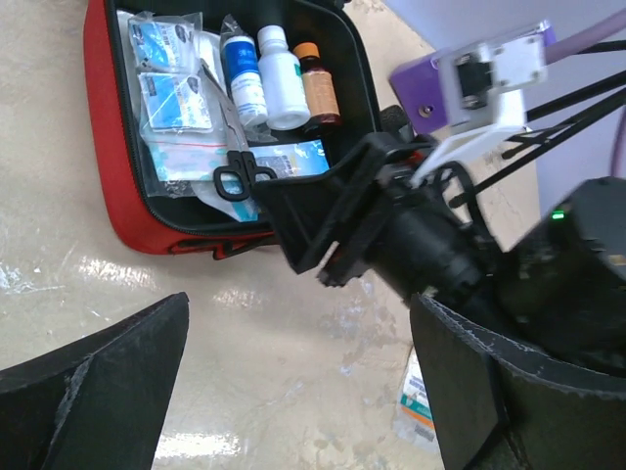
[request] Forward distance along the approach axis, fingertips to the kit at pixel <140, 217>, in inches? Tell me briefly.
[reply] 3.9 inches forward.
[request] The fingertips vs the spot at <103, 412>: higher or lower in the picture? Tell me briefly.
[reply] The fingertips are higher in the picture.
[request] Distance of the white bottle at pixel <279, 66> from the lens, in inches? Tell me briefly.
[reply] Around 14.9 inches.
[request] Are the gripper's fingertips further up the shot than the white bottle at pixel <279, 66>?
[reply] No.
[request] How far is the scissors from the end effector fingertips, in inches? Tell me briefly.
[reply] I'd put it at 8.3 inches.
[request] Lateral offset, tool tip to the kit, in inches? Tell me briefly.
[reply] Probably 4.3 inches left.
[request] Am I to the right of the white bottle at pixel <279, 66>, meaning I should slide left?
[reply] Yes
